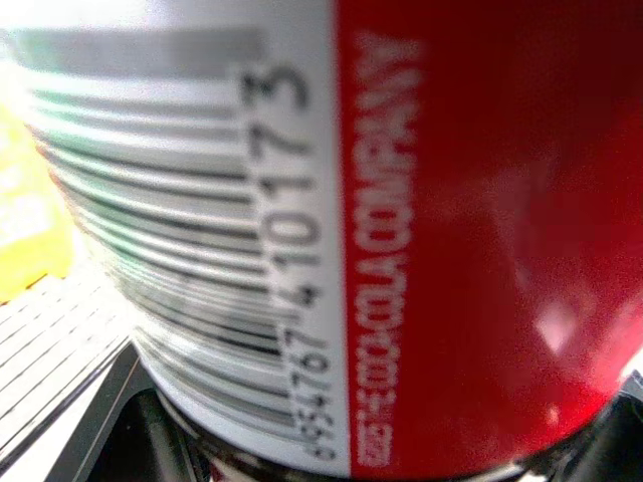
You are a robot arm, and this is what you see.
Input: From this vantage point, how far off is pixel column 129, row 414?
Output: 0.06 metres
Input: Pixel column 308, row 439 or pixel column 476, row 47: which one is farther away from the camera?
Output: pixel column 308, row 439
Input: Pixel column 252, row 209 vs pixel column 170, row 405: is the first one farther from the camera?
Output: no
Input: Along the viewing direction, how far away is pixel column 178, row 447?
Output: 0.07 metres
Input: Please tell me the depth of pixel column 290, row 435 as seen from the camera.
Output: 0.06 metres
Input: Measure the straight-line distance from pixel column 129, row 414 to pixel column 308, row 439.
Output: 0.03 metres
